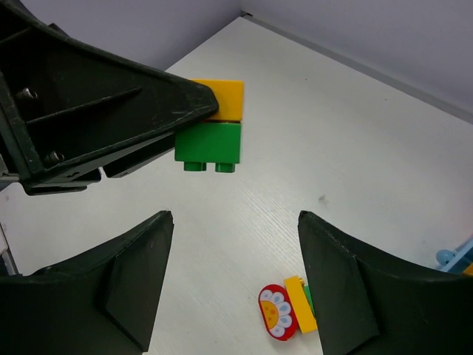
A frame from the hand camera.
For the square green brick seen at (209, 142) and the yellow brick seen at (307, 325), which is farther from the camera?
The yellow brick is the more distant one.

I'm curious how wide the square green brick seen at (209, 142) is.
Approximately 1.9 cm.

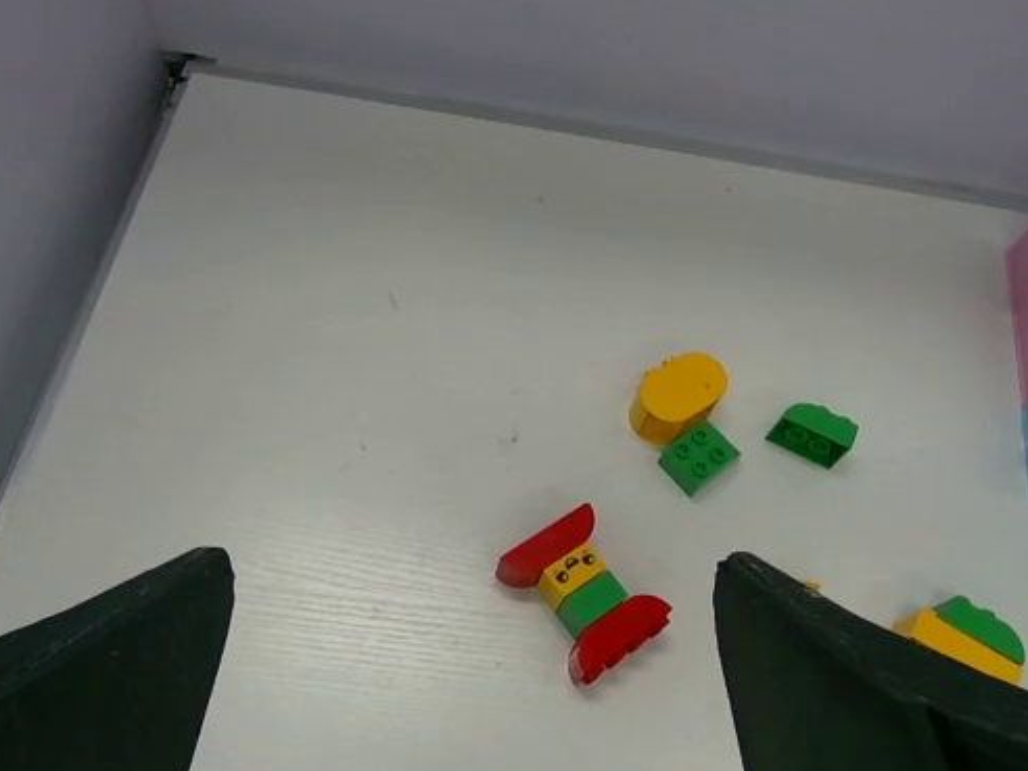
I'm curious how wide the green lego seen at (820, 435) is.
Approximately 4.7 cm.

